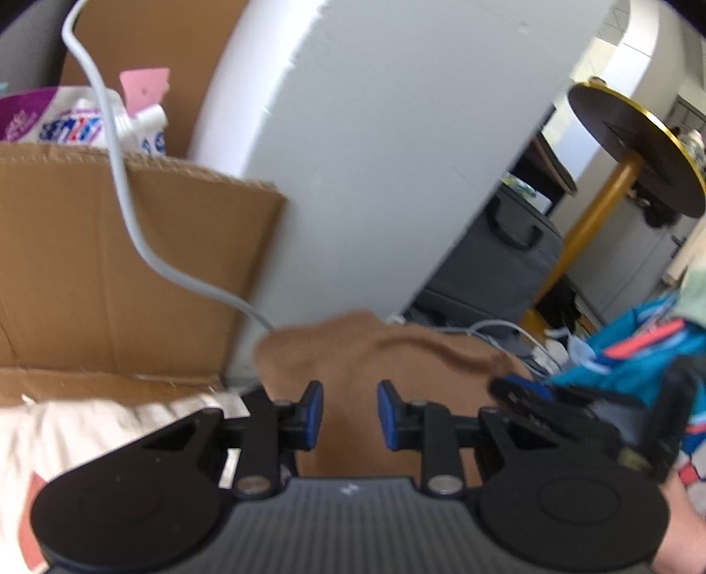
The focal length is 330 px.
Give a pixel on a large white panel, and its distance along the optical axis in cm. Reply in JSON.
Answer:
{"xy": [375, 155], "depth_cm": 21.7}

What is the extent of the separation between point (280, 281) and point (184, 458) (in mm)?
211

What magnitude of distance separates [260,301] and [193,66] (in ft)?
1.263

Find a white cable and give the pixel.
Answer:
(117, 177)

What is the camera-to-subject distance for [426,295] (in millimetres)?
617

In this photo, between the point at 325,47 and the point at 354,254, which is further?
the point at 354,254

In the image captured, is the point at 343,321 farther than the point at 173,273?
Yes

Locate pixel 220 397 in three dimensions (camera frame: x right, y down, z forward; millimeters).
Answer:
(-128, 84, 292)

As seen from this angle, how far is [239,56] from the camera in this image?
0.247 metres

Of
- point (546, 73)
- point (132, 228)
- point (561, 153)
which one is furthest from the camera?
point (561, 153)

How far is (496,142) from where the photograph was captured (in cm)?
25.0

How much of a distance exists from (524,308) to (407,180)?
0.598 meters

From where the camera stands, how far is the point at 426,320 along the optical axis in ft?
2.016

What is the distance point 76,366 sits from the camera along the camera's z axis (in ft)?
0.749

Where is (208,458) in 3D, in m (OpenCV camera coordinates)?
(-0.037, 0.038, 0.071)

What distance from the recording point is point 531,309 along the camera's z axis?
1024 millimetres

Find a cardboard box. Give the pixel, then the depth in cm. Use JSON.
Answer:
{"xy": [133, 265], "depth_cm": 18.4}

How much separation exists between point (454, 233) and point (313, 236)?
0.160 meters

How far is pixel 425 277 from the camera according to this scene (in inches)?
14.19

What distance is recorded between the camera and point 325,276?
28.6 cm
